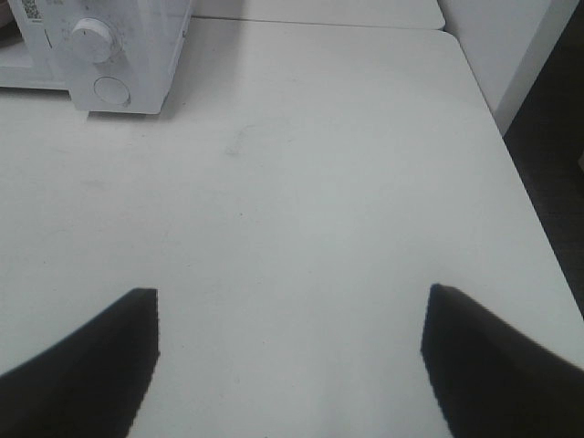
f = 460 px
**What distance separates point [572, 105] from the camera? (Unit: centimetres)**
Somewhere near 180.9 cm.

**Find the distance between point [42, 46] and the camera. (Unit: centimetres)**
Approximately 44.8 cm.

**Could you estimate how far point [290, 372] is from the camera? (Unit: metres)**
About 0.353 m.

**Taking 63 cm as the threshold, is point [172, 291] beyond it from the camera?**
No.

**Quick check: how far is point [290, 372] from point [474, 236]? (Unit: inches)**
About 9.0 in apart.

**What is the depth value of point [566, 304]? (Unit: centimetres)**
It's roughly 40.9 cm from the lens.

